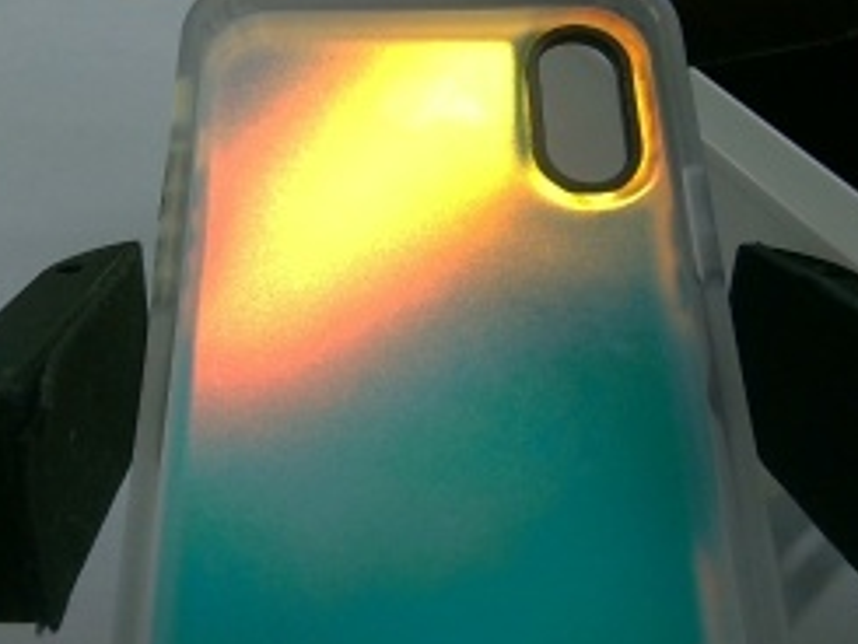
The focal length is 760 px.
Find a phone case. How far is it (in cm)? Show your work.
Position in the image: (436, 516)
Edges: (152, 332), (726, 332)
Apparent span = 726 − 152 = 574 px
Real span ≈ 6.5 cm
Distance from the camera = focal length × real span ÷ apparent span = 760 × 6.5 ÷ 574 = 8.6 cm
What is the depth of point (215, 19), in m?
0.10
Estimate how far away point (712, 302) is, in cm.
8.5
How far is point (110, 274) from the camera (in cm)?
8.7
